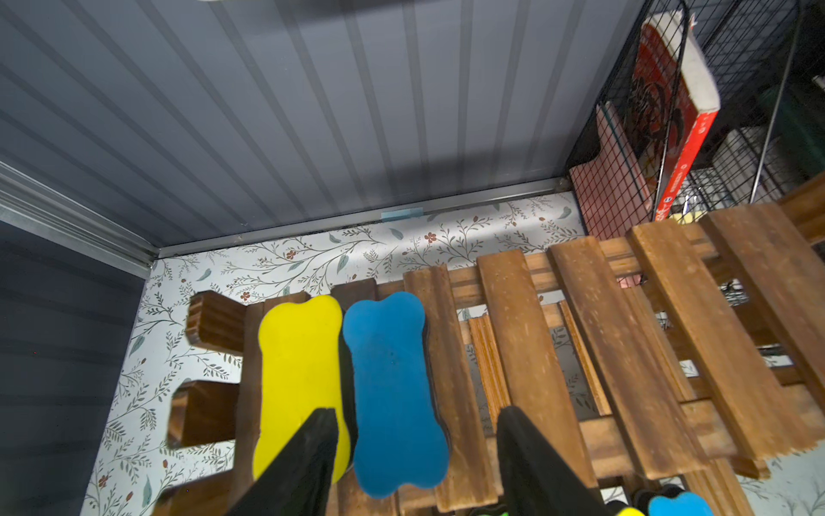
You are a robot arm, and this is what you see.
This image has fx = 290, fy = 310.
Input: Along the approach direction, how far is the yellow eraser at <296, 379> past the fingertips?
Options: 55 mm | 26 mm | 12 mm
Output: 26 mm
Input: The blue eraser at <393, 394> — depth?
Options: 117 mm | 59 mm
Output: 117 mm
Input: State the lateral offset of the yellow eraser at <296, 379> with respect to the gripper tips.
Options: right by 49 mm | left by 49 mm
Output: left by 49 mm
